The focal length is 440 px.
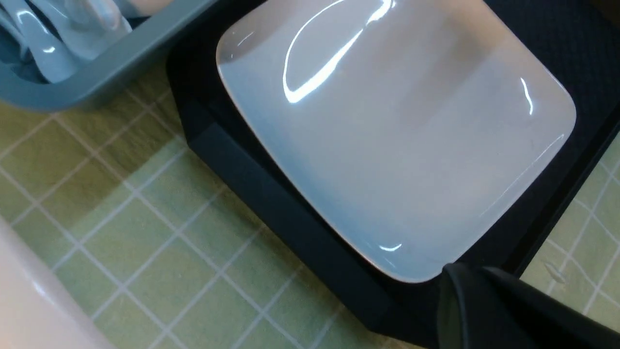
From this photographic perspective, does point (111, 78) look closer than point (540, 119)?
Yes

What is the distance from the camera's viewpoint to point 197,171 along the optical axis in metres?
0.311

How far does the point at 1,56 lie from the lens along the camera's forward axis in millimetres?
295

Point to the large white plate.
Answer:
[388, 136]

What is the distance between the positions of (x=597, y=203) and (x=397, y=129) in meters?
0.191

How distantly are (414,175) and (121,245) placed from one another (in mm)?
214

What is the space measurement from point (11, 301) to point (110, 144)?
0.373 feet

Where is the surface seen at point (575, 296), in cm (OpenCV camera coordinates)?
(20.8, 9.2, 34.7)

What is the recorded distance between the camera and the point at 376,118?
0.342 metres

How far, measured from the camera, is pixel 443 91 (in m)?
0.363

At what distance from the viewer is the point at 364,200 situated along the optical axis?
1.049 feet

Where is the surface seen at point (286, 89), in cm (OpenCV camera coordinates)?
(-2.0, -6.8, 33.0)

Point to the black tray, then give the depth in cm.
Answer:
(271, 194), 30.4 cm

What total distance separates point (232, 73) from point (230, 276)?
0.146 metres

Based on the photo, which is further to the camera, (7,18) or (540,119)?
(540,119)

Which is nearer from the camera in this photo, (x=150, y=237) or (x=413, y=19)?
(x=150, y=237)

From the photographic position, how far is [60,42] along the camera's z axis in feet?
0.969

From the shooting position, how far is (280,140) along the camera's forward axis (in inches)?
12.57

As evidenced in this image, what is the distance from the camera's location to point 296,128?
0.325 m
